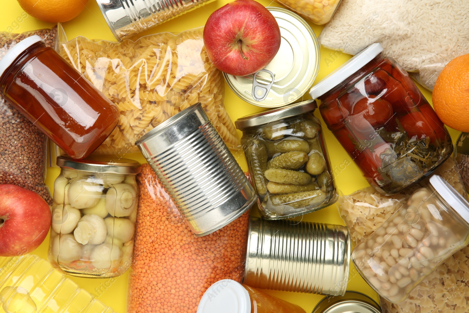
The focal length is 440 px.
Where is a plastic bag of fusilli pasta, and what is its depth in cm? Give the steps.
Location: (151, 82)
Endpoints: (58, 51), (222, 101)
Span in pixels = √((222 - 58)² + (101 - 51)²) = 171 px
Physical span ≈ 16.2 cm
Depth = focal length × physical span / span in pixels = 440 × 16.2 / 171 = 41.7 cm
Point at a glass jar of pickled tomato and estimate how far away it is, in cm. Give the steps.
Location: (382, 120)
Endpoints: (342, 65), (425, 175)
Span in pixels = √((425 - 342)² + (175 - 65)²) = 138 px
Physical span ≈ 12.5 cm
Depth = focal length × physical span / span in pixels = 440 × 12.5 / 138 = 39.9 cm
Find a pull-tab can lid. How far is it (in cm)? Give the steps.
Location: (283, 65)
Endpoints: (257, 105), (308, 25)
Span in pixels = √((308 - 257)² + (105 - 25)²) = 95 px
Physical span ≈ 9.4 cm
Depth = focal length × physical span / span in pixels = 440 × 9.4 / 95 = 43.5 cm
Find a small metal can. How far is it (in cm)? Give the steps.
Location: (197, 171)
Endpoints: (165, 121), (230, 221)
Span in pixels = √((230 - 165)² + (221 - 121)²) = 119 px
Physical span ≈ 10.4 cm
Depth = focal length × physical span / span in pixels = 440 × 10.4 / 119 = 38.5 cm
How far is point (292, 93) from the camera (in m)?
0.434
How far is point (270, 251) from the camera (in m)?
0.413
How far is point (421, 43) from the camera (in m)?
0.419
